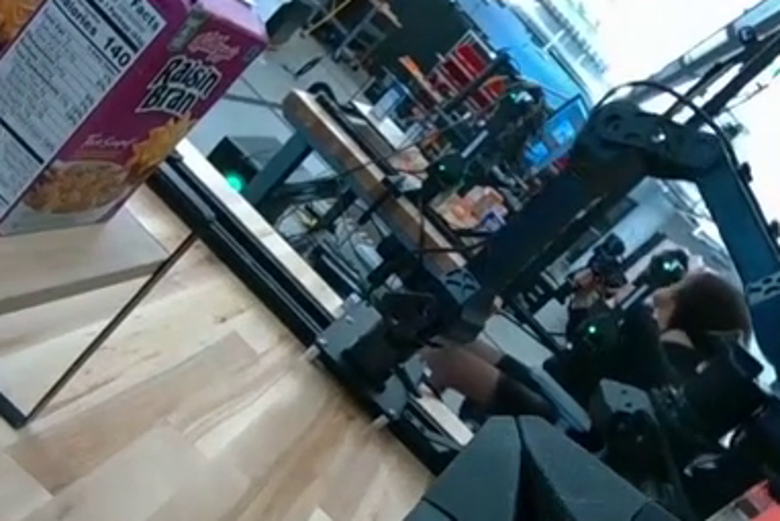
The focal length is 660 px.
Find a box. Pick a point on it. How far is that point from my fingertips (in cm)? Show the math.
Where the fingertips would meet: pixel (522, 451), depth ≈ 11.0 cm
Box: pixel (137, 43), depth ≈ 23.5 cm
Ahead = object depth - fingertip depth = 23.5 - 11.0 = 12.5 cm
Right of the fingertips ≈ -12.6 cm
Down from the fingertips ≈ -12.3 cm
Straight-line distance = √(ahead² + right² + down²) = √(12.5² + (-12.6)² + (-12.3)²) = 21.6 cm
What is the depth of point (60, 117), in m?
0.244
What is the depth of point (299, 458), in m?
0.582
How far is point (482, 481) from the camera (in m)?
0.080
